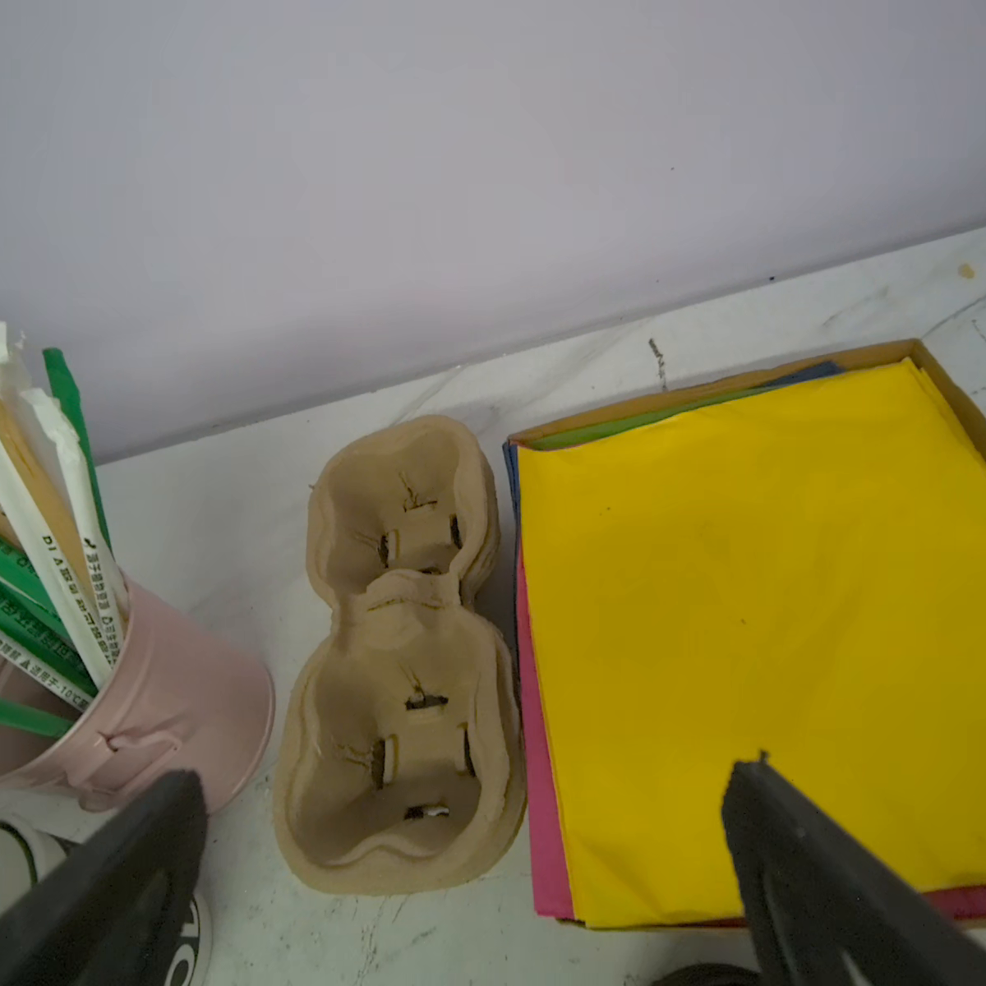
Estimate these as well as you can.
How far are the gripper fingertips from the yellow sheet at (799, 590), in meters?
0.193
How far are the tips of the gripper jaws from the pink holder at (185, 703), in meters?
0.220
